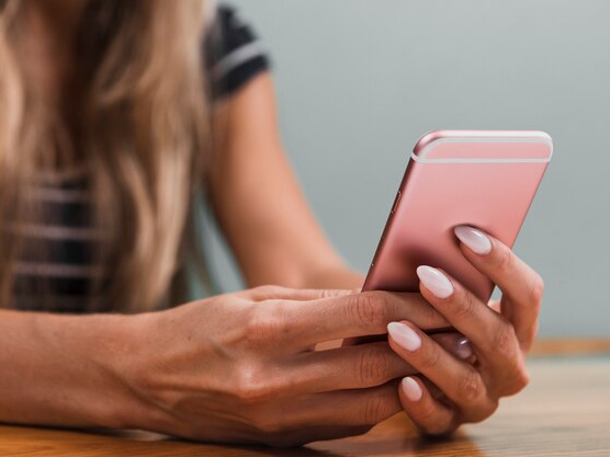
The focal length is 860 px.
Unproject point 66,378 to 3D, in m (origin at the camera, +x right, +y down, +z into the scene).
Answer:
(-0.16, 0.10, 0.58)

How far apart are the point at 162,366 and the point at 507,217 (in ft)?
0.76

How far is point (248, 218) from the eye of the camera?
1209 mm

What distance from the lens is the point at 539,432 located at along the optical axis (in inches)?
24.1

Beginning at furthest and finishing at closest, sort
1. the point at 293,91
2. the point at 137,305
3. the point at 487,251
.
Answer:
the point at 293,91 → the point at 137,305 → the point at 487,251

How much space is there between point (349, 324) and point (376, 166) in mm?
1452

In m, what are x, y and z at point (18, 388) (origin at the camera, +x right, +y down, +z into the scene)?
(-0.20, 0.11, 0.60)

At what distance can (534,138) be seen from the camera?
484mm

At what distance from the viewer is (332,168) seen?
6.24 ft

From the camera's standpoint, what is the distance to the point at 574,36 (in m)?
2.00

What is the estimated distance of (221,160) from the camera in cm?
125

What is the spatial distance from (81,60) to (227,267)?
702 millimetres

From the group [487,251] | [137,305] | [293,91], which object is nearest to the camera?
[487,251]

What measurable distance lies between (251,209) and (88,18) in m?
0.37

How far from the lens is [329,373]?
0.50 metres

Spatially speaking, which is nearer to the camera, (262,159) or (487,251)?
(487,251)

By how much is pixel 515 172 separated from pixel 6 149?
29.5 inches

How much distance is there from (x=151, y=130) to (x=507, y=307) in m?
0.70

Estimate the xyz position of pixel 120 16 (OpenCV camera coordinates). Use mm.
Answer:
(-263, -301, 1224)

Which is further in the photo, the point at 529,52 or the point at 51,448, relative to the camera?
the point at 529,52

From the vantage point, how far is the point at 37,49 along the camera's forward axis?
1.21 metres

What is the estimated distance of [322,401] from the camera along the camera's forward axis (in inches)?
20.5

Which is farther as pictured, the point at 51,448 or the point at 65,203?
the point at 65,203
